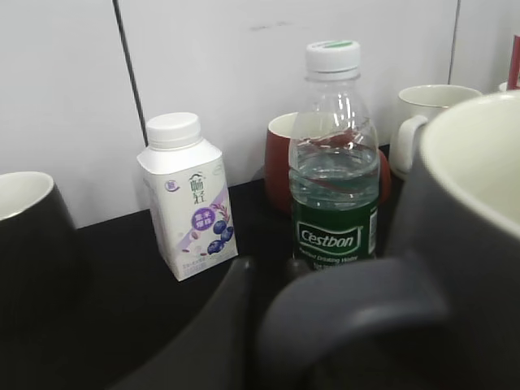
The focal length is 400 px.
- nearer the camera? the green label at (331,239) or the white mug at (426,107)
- The green label.
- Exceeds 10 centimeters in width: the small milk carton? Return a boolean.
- False
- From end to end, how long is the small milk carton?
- Around 12.4 centimeters.
